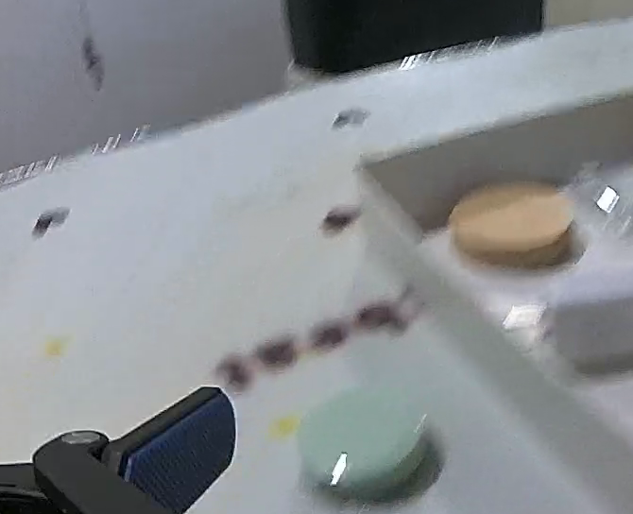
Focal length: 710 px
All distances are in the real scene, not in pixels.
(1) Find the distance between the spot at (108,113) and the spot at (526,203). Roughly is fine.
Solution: 95 cm
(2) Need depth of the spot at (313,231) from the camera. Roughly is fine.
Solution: 42 cm
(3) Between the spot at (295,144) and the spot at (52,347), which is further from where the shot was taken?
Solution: The spot at (295,144)
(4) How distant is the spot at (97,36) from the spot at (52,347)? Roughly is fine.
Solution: 88 cm
